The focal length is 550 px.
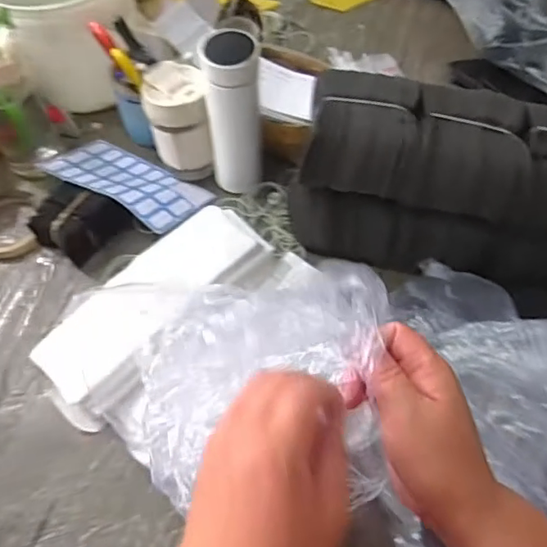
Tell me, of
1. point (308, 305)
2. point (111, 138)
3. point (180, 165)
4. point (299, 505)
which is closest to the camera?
point (299, 505)

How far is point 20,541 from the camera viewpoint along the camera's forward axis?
57.7cm

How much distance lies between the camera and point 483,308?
0.532 m

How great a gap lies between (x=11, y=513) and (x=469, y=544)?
0.453 m

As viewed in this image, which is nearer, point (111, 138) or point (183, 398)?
point (183, 398)

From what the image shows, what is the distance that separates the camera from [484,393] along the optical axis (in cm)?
45.2

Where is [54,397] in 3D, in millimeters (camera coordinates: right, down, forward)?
(-231, 127, 624)

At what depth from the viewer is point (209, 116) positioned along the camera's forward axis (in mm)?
650

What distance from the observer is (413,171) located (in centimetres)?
55.8

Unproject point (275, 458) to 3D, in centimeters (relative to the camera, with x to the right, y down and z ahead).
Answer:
(0.2, 8.7, 28.2)

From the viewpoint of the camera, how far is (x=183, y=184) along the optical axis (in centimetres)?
75.4

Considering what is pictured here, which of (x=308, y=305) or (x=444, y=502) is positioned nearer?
(x=444, y=502)

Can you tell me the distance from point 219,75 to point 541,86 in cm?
50.5

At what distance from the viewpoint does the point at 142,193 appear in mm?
708

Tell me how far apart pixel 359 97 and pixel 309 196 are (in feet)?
0.417

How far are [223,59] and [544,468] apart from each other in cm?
48.2

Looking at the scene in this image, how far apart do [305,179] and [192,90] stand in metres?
0.171

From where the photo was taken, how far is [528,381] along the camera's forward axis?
0.416m

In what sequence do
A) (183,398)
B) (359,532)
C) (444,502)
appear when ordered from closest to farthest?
(444,502) → (183,398) → (359,532)

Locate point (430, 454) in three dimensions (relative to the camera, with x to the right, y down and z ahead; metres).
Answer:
(0.087, 0.098, 0.317)

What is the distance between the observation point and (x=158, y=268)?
641 millimetres

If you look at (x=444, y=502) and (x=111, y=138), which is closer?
(x=444, y=502)
